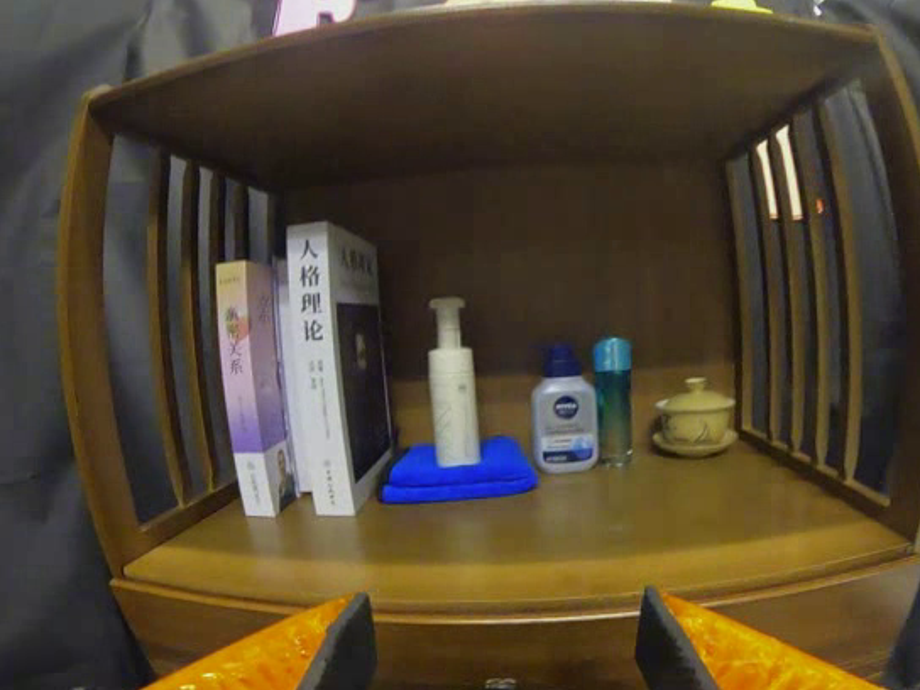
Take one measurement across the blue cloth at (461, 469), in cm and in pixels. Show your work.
Actual span: about 12.2 cm
Edge pixels: (387, 478), (528, 462)
Span in pixels = sqrt((528 - 387)^2 + (478 - 462)^2) = 142 px
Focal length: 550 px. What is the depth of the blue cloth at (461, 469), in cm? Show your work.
Depth = focal length * actual span / span in pixels = 550 * 12.2 / 142 = 47.3 cm
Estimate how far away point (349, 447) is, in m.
0.422
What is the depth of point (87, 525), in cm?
66.0
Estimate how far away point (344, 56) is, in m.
0.282
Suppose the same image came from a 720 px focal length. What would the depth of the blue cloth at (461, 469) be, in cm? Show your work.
Depth = focal length * actual span / span in pixels = 720 * 12.2 / 142 = 61.9 cm
